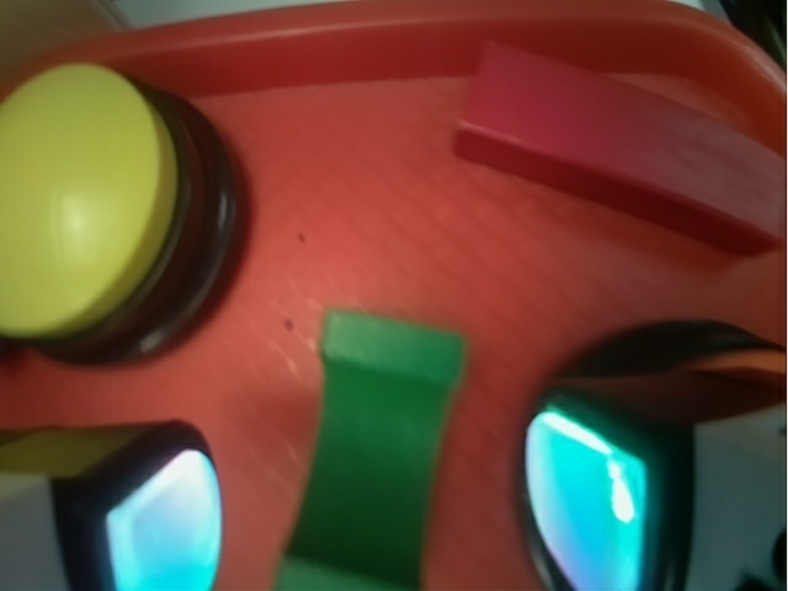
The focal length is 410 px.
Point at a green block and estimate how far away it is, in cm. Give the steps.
Position in the image: (376, 450)
Opposite edges: (316, 451), (434, 473)
Size in pixels = √((434 − 316)² + (473 − 451)²) = 120 px
Real size ≈ 2.9 cm
Depth = focal length × real size / size in pixels = 410 × 2.9 / 120 = 9.9 cm
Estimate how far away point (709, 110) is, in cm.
11.6
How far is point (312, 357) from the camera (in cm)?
11.5
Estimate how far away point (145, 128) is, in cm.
9.7
